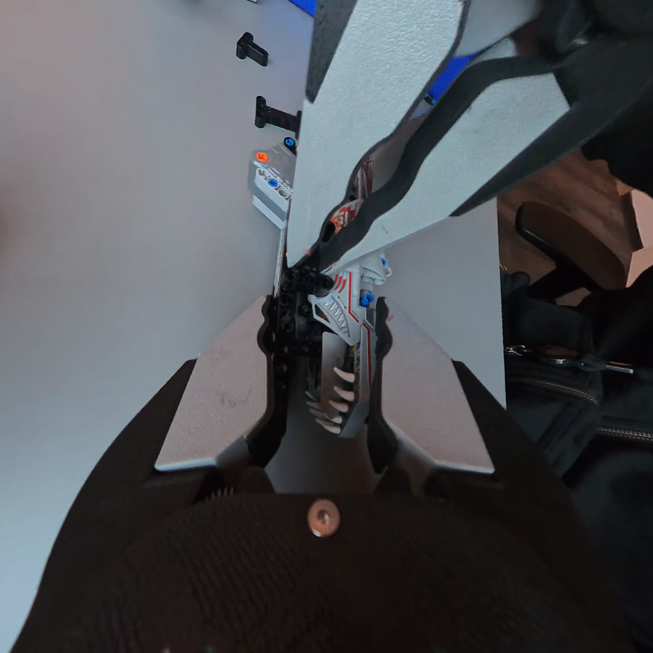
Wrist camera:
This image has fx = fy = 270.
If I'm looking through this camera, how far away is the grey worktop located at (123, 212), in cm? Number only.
15.8
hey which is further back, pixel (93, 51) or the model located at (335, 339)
pixel (93, 51)
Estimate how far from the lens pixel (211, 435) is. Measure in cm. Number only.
6.8
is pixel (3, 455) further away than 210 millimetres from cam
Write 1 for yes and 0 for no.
0
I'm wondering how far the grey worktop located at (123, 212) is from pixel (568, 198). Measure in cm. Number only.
269.9
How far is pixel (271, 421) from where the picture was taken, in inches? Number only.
2.9
